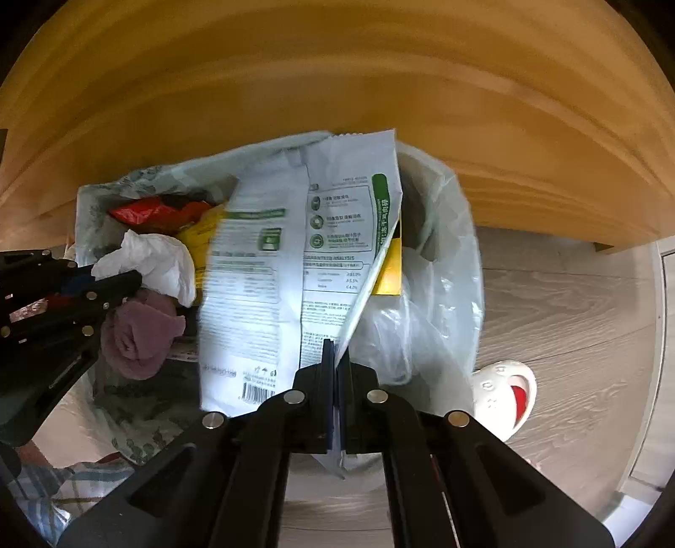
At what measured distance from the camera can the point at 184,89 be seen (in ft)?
0.26

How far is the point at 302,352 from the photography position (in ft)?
0.42

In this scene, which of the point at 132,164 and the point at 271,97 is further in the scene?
the point at 132,164

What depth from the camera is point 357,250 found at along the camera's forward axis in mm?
117

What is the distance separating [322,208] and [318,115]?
0.05m

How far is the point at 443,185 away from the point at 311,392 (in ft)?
0.40

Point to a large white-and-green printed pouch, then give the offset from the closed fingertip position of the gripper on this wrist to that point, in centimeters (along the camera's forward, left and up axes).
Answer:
(262, 295), offset (0.3, 4.0, 2.8)

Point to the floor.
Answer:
(570, 316)

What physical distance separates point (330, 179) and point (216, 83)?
75 mm

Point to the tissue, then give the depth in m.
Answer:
(152,261), 0.119 m

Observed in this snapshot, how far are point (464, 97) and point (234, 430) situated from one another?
0.16m

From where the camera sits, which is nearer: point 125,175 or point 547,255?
point 125,175

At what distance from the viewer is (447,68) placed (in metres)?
0.07

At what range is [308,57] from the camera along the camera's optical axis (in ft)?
0.24

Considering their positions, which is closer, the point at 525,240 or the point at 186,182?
the point at 186,182

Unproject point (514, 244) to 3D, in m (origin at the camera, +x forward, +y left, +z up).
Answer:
(0.339, -0.283, 0.056)

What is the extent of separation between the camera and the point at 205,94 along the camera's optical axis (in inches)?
3.40

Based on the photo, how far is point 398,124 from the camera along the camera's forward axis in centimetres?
11.7

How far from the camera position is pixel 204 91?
0.09 m

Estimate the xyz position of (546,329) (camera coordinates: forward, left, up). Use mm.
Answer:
(320, -349, -83)
